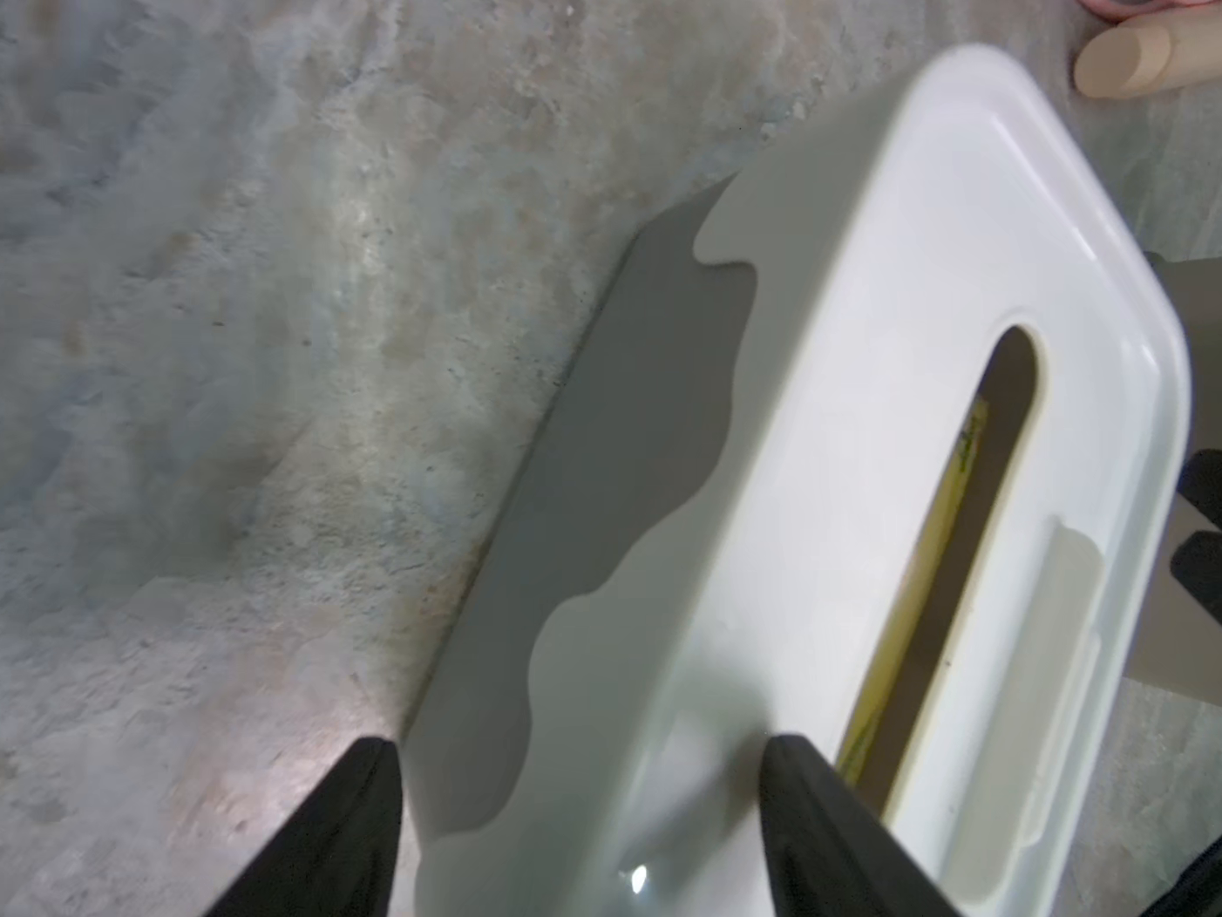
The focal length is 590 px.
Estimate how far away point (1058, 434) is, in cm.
13.5
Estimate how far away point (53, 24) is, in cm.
11.3
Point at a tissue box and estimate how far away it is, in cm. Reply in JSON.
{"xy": [885, 280], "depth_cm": 10.3}
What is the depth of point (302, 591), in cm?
13.9
